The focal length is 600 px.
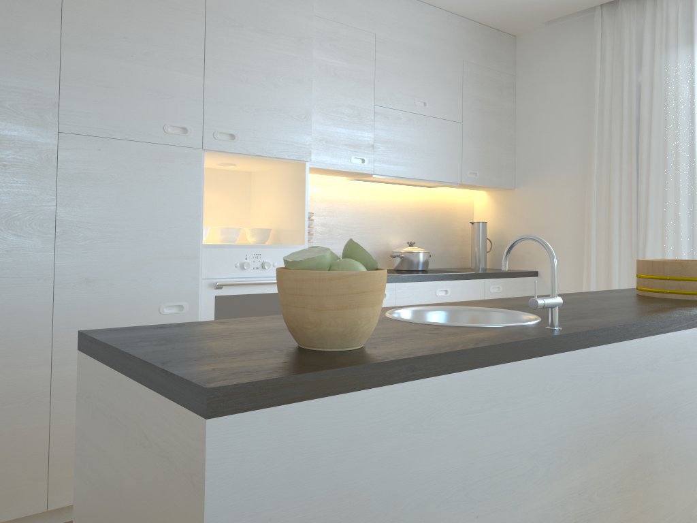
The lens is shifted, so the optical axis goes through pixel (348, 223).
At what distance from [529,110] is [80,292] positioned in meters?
3.33

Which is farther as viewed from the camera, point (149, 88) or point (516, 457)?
point (149, 88)

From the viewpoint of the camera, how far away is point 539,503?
1230 mm

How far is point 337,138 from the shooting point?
3.45 m

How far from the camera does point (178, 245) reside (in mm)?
2638

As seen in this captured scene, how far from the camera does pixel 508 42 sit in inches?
176

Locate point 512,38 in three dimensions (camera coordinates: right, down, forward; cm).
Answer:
(123, -138, 451)

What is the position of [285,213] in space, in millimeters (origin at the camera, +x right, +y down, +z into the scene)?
(-337, -53, 3228)

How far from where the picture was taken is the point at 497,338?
1215 mm

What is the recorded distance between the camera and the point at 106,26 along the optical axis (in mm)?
2458

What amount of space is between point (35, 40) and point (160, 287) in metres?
1.09

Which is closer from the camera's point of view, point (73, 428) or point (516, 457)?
point (516, 457)

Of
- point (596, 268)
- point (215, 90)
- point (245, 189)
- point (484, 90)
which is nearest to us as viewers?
point (215, 90)

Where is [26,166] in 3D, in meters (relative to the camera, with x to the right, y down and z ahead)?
(-1.21, -0.21, 2.27)

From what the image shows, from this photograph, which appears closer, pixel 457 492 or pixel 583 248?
pixel 457 492

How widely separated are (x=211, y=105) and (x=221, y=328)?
5.48ft

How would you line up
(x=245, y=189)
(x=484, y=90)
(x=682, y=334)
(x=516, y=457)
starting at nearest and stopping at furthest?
(x=516, y=457) < (x=682, y=334) < (x=245, y=189) < (x=484, y=90)

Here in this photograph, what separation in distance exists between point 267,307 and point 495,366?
1.92 meters

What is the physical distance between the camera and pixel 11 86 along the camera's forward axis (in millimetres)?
2239

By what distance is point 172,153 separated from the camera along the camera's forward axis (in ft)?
8.61

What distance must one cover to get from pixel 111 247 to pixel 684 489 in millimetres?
2149

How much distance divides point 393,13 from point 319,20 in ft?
1.93

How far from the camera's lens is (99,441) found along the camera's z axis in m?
1.11
